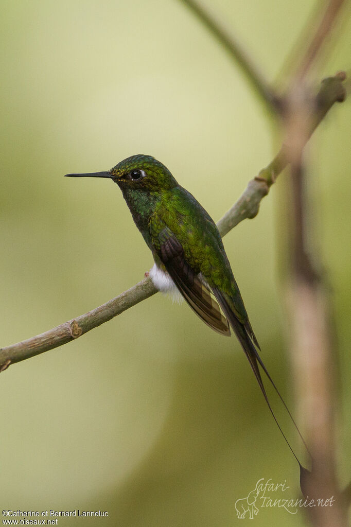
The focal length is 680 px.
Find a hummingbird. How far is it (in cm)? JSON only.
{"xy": [190, 255], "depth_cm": 19.6}
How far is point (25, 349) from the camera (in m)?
0.147
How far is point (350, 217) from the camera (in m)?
0.238
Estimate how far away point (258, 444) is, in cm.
25.1
